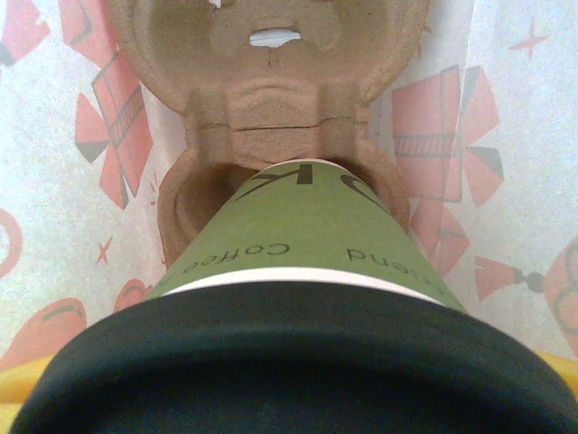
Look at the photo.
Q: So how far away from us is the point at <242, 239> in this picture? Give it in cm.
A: Depth: 7 centimetres.
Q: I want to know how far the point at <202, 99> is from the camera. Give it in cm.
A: I'd say 13 centimetres.
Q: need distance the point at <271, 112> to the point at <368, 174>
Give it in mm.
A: Around 44 millimetres.
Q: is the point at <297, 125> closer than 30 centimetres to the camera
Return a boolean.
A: true
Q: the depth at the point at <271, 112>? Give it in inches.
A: About 5 inches from the camera.
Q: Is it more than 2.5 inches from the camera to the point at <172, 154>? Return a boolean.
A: true
